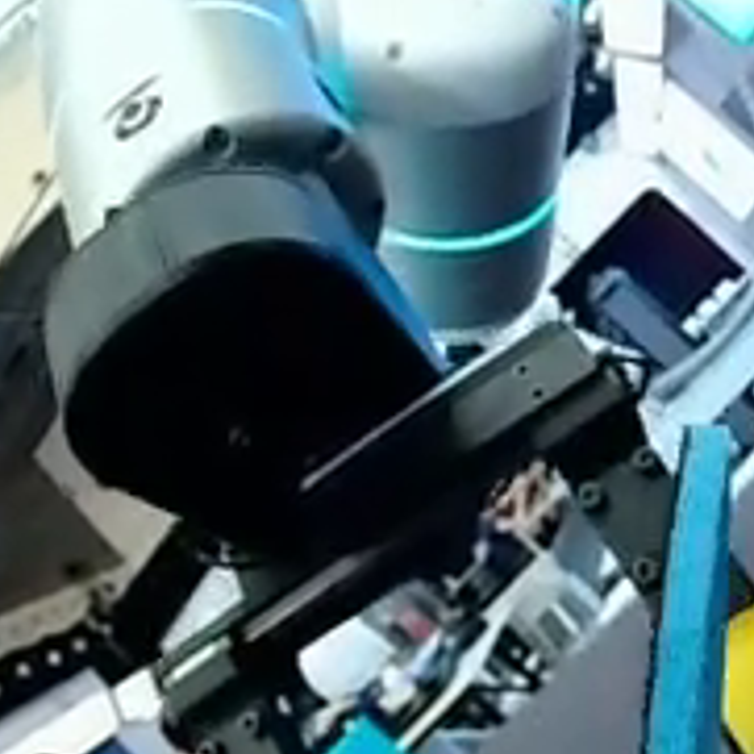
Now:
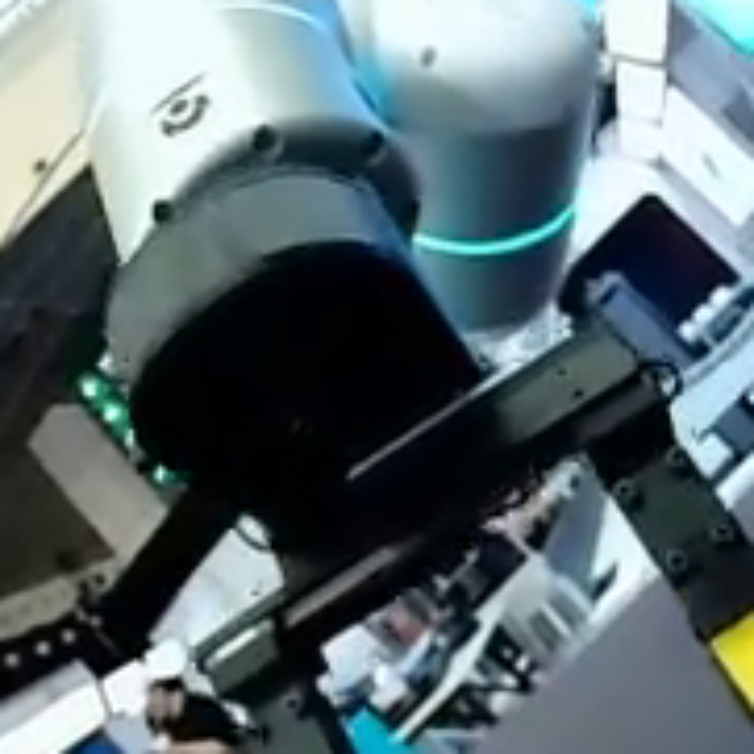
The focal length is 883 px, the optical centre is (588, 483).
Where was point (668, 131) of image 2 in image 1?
[668, 126]
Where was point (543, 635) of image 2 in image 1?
[552, 634]
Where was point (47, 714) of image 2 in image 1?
[59, 723]
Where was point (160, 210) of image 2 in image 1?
[111, 216]
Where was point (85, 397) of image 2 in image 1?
hidden
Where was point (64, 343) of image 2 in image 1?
hidden
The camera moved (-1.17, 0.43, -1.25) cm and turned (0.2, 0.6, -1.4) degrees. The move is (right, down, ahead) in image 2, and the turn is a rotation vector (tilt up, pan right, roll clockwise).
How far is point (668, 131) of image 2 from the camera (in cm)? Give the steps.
Same point in image 1: (668, 126)
Lens distortion: too large to triangulate
Depth ≈ 621.4 cm
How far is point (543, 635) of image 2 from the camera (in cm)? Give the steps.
Same point in image 1: (552, 634)
Lens distortion: small
Corrected for the turn = (552, 634) rotated by (-0.2, -0.6, 1.4) degrees = (539, 636)
Disparity in x = 539 − 543 = -4 px, too small to triangulate
Depth ≈ 262.2 cm
